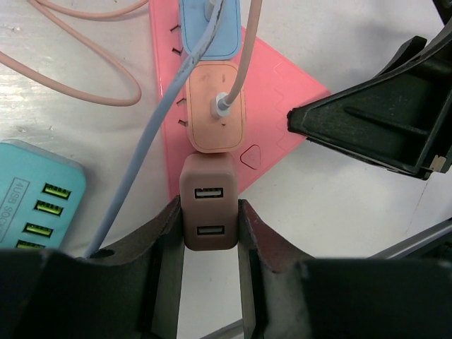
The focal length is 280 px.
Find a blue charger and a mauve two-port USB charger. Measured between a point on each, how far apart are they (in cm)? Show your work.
Blue charger: pixel (193, 25), depth: about 12.7 cm
Mauve two-port USB charger: pixel (210, 212), depth: about 12.4 cm
Offset in the image plane: about 8.6 cm
Depth offset = 12.7 - 12.4 = 0.3 cm
Straight-line distance = sqrt(offset in the image plane^2 + depth offset^2) = sqrt(8.6^2 + 0.3^2) = 8.6 cm
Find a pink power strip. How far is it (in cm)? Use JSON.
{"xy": [275, 92], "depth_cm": 18.1}
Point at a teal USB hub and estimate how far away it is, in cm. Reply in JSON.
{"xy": [34, 205], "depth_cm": 14.1}
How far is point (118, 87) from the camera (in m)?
0.180
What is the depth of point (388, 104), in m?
0.169
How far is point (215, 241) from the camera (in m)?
0.129
